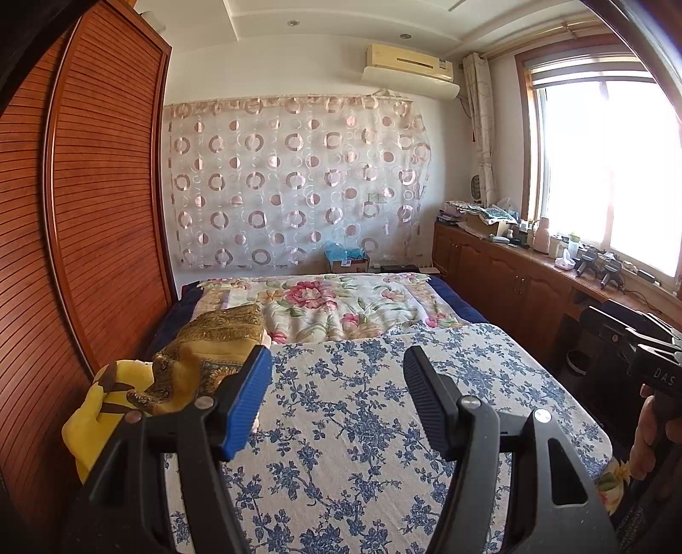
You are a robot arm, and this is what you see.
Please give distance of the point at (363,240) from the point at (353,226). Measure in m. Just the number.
0.15
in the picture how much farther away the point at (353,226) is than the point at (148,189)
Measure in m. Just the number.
1.27
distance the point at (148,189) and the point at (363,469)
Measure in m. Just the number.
1.25
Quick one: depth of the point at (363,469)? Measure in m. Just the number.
0.27
